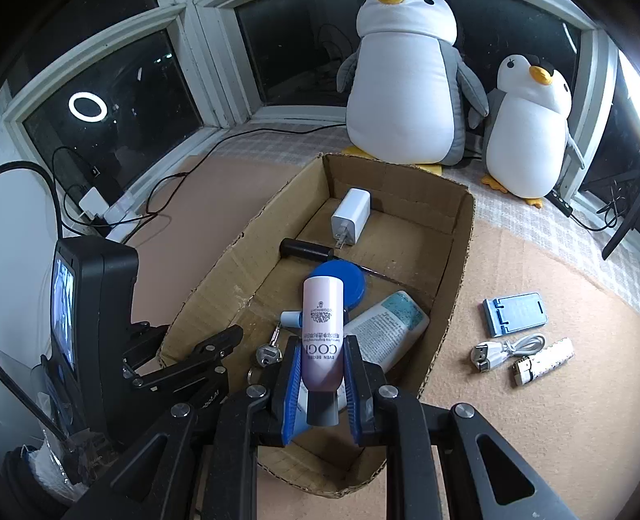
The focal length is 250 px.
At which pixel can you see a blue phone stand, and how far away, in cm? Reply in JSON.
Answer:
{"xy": [515, 313], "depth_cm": 18.0}

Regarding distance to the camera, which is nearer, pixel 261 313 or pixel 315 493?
pixel 315 493

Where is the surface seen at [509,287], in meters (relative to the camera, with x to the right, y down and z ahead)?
(0.192, 0.024, 0.201)

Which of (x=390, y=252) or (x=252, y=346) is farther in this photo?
(x=390, y=252)

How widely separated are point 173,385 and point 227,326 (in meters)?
0.099

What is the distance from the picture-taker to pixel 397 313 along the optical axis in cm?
17.4

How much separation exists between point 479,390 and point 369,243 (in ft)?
0.567

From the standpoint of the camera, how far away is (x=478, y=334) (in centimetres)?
18.2

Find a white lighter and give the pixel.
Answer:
(544, 360)

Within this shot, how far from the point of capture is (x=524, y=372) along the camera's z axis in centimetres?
14.3

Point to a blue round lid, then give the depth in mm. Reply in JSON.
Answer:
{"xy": [353, 281], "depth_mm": 214}

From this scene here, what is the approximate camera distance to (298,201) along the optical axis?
0.832ft

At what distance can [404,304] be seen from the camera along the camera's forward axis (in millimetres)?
180

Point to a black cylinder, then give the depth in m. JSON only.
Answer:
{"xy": [306, 249], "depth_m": 0.240}

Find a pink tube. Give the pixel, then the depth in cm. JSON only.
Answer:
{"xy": [323, 326], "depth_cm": 10.8}

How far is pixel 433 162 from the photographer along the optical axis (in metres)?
0.307

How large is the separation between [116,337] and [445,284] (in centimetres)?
21.7

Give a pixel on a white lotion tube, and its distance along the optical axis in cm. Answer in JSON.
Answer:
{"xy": [392, 326], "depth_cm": 16.8}

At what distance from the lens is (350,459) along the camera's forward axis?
138 mm

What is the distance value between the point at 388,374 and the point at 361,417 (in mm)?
117

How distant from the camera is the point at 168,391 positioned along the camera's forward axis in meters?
0.109

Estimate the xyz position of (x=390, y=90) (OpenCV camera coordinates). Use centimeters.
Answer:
(8.5, -20.9, 24.7)

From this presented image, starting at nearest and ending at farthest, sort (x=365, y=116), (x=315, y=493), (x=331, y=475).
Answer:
(x=315, y=493), (x=331, y=475), (x=365, y=116)
